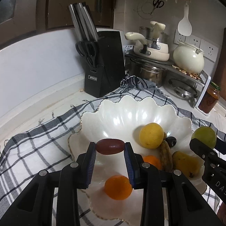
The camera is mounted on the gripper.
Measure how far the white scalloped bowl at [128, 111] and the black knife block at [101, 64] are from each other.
16.6 centimeters
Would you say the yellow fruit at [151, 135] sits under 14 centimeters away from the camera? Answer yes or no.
no
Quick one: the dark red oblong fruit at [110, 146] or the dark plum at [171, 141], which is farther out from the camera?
the dark plum
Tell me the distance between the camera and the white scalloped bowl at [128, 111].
27.0 centimeters
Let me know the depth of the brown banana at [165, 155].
18.6 centimeters
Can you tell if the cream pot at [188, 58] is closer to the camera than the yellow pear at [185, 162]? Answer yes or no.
no
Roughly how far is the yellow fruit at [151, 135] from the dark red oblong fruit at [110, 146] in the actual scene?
12.0 centimeters
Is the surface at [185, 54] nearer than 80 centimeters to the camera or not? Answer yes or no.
yes
